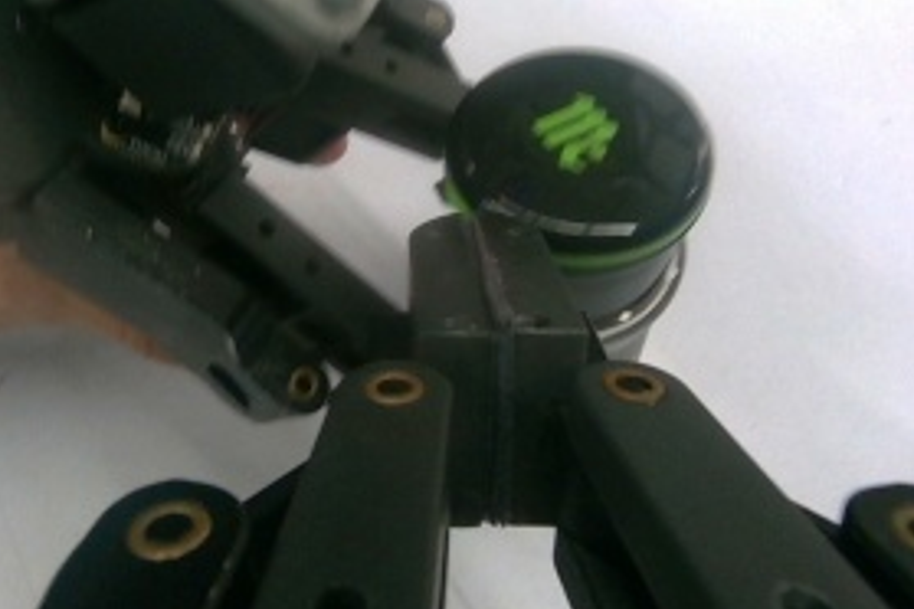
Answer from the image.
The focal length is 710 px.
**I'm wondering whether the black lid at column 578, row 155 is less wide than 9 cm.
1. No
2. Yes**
2.

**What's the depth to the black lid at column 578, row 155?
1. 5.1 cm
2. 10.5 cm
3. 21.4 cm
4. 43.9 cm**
2.

